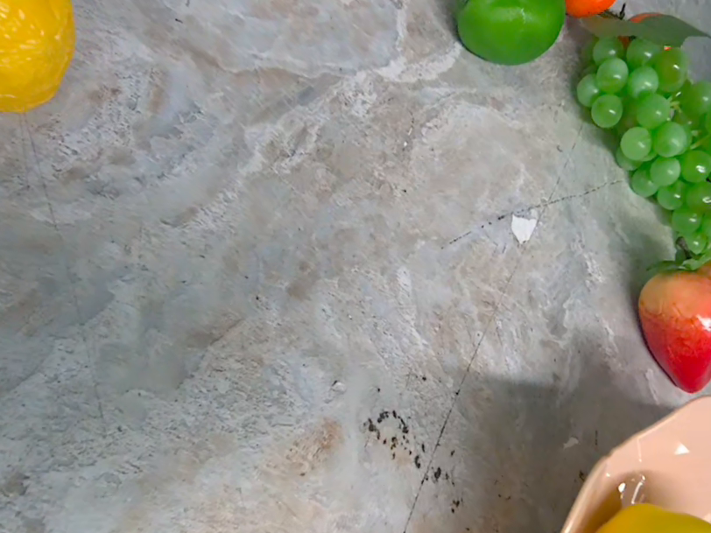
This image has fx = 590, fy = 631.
Prompt: What's the depth to the spot at pixel (38, 259) in millimetres?
Response: 215 mm.

Prompt: The spot at pixel (33, 206) and the spot at pixel (362, 177): which one is nearer to the camera?
Response: The spot at pixel (33, 206).

Prompt: what is distance of the spot at pixel (266, 460) to the camera
[millimetres]
Response: 224 mm.

Prompt: Where along the depth axis is the spot at pixel (171, 294), counting from the camera in millimetres?
Response: 230 mm.

